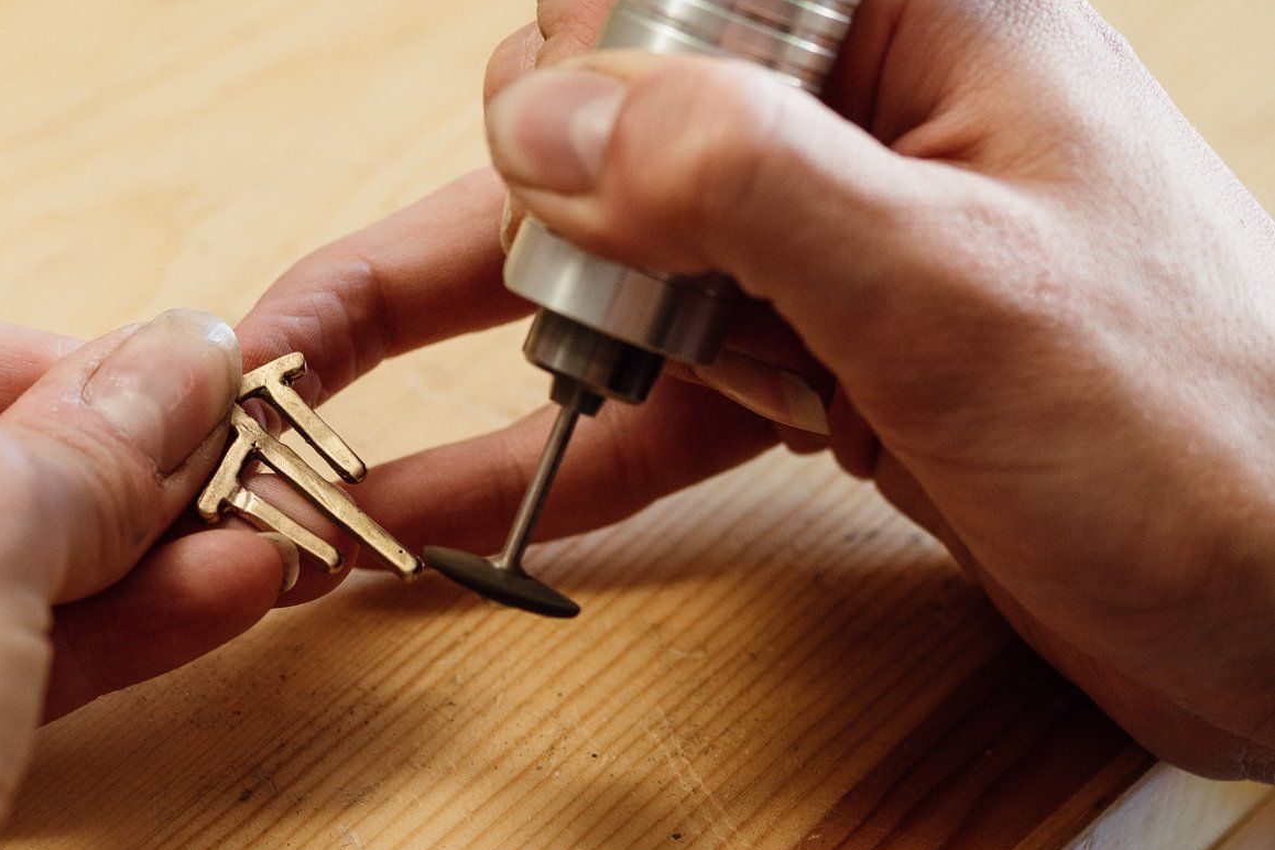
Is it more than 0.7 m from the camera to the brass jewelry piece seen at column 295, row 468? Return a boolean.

false

